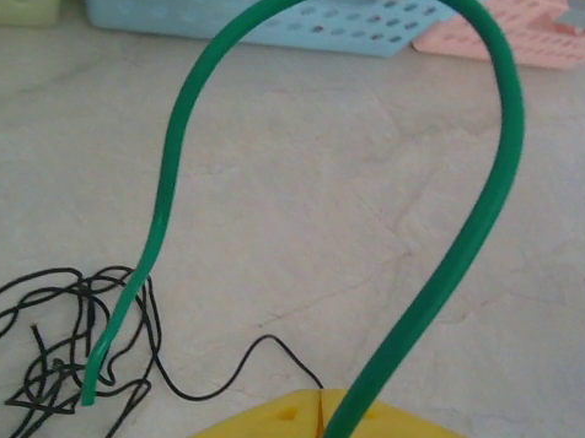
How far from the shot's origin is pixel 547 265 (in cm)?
34.3

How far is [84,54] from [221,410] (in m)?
0.179

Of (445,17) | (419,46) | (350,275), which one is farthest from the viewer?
(419,46)

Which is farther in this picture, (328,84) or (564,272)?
(564,272)

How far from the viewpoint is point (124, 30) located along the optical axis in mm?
243

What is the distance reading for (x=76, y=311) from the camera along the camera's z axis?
202mm

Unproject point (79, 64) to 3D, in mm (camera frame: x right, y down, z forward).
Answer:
(-100, -73, 233)

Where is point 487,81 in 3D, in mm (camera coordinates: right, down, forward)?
(153, -108, 373)

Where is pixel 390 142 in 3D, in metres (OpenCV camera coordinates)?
(0.063, -0.049, 0.308)

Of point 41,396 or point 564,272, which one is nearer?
point 41,396

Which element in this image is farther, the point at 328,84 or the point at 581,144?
the point at 581,144

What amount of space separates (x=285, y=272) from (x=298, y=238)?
2.1 centimetres

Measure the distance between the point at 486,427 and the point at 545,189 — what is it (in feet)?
0.631

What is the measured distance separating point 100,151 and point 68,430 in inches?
4.69

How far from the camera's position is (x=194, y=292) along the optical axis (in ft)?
0.740

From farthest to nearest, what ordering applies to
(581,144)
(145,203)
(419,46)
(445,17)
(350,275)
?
(581,144) > (419,46) > (445,17) > (350,275) > (145,203)

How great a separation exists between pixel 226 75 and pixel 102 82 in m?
0.065

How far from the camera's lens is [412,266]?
11.30 inches

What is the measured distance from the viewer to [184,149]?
0.802 feet

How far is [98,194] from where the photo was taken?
22.0cm

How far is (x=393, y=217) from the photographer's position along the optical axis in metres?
0.291

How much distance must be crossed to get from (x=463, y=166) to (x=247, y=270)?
0.181 meters

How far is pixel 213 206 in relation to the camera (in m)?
0.242
